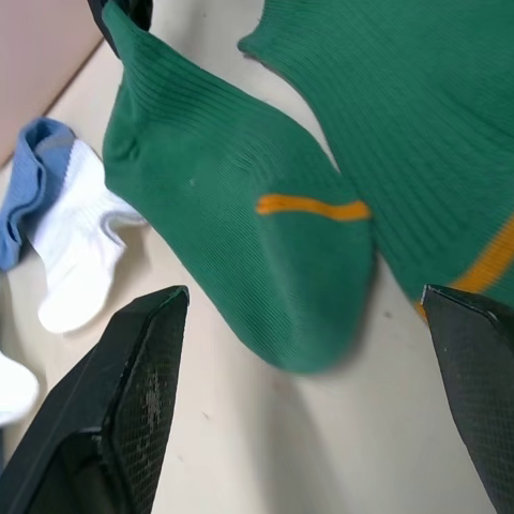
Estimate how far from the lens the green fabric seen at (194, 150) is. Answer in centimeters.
Depth: 19.8 cm.
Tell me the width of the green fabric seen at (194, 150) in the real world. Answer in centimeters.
About 7.7 cm.
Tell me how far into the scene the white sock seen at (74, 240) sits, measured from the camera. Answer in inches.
9.8 in or so.
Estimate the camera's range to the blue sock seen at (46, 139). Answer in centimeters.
It's roughly 32.5 cm from the lens.
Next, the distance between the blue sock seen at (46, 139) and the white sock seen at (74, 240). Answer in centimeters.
It comes to 12.5 cm.
